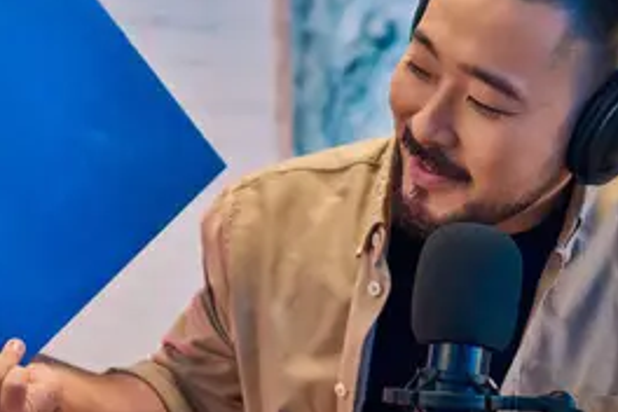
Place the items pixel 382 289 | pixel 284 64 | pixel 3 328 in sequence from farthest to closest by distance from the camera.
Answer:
1. pixel 284 64
2. pixel 382 289
3. pixel 3 328

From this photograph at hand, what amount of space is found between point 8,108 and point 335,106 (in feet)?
6.62

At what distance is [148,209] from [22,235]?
0.12 meters

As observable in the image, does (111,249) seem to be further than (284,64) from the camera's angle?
No

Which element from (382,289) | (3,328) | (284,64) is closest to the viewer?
(3,328)

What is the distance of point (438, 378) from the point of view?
103cm

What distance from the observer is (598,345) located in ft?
4.92

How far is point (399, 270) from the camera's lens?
1534mm

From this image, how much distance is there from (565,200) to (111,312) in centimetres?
178

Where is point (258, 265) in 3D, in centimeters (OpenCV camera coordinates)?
(-6, 7, 157)

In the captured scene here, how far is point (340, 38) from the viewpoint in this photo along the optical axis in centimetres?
325

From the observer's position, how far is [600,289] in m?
1.53

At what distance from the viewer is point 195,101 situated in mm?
3231

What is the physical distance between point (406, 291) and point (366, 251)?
71 millimetres

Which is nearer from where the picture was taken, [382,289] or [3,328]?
[3,328]

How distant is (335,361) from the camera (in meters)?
1.51

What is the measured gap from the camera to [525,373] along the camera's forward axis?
1.46m

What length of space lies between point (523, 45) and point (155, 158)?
368mm

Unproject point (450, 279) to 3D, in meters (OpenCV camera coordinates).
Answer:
(0.11, 0.06, 1.05)

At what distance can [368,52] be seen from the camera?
3.25 meters

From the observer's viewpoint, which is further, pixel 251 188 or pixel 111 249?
pixel 251 188

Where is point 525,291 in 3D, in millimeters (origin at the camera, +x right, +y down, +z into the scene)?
(236, 93, 1533)

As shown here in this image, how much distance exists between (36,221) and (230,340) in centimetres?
39
